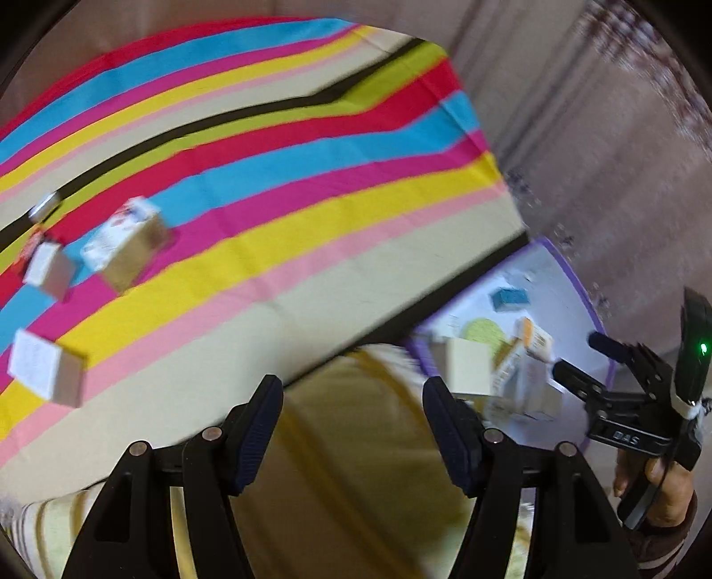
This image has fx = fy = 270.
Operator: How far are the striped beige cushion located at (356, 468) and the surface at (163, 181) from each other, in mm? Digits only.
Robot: 318
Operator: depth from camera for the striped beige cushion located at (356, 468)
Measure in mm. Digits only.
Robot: 111
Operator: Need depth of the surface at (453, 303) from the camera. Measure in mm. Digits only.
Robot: 228
